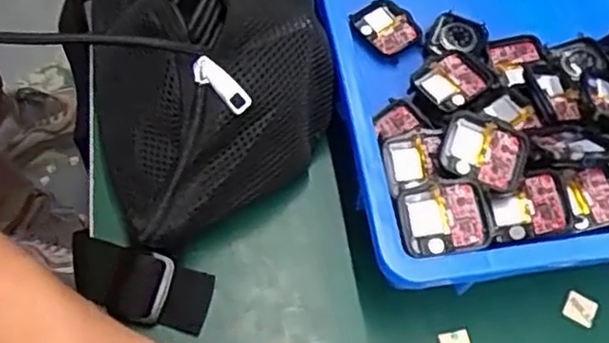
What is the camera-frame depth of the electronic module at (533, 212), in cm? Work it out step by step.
Edges: (490, 213), (564, 200)
Physical size across the line of sight ≈ 3.9 cm
Apparent size = √((564 − 490)² + (213 − 200)²) = 75 px
Focal length ≈ 670 px
Depth = focal length × physical size ÷ apparent size = 670 × 3.9 ÷ 75 = 34.8 cm
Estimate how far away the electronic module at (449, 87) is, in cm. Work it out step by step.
Edges: (419, 106), (481, 63)
Physical size across the line of sight ≈ 4.8 cm
Apparent size = √((481 − 419)² + (106 − 63)²) = 75 px
Depth = focal length × physical size ÷ apparent size = 670 × 4.8 ÷ 75 = 42.9 cm
